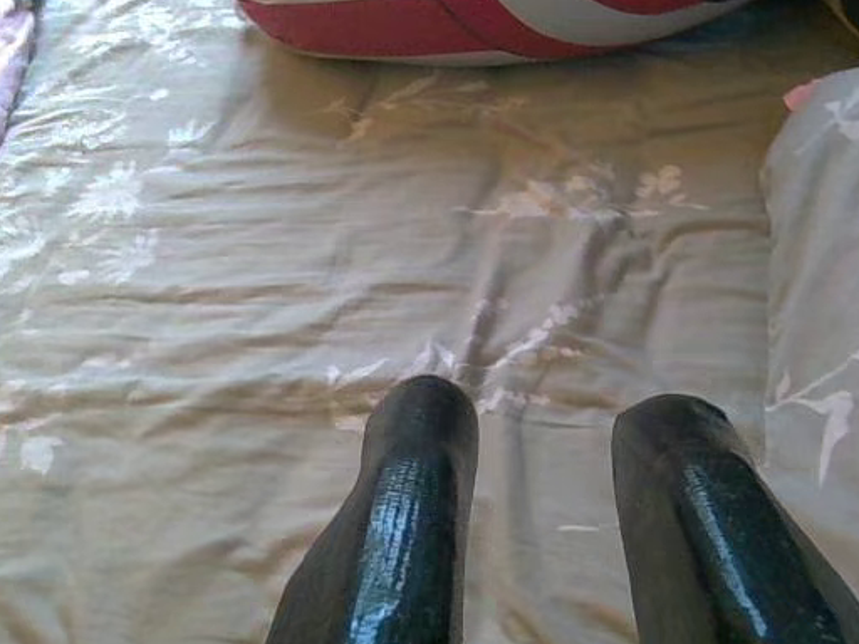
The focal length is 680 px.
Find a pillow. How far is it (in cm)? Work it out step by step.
Pixel: (388, 22)
Endpoints: (257, 24), (697, 24)
Apparent span = 697 - 257 = 440 px
Physical span ≈ 45.7 cm
Distance from the camera = focal length * physical span / apparent span = 680 * 45.7 / 440 = 70.6 cm
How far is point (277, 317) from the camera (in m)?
0.574
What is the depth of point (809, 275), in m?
0.456
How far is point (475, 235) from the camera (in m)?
0.604
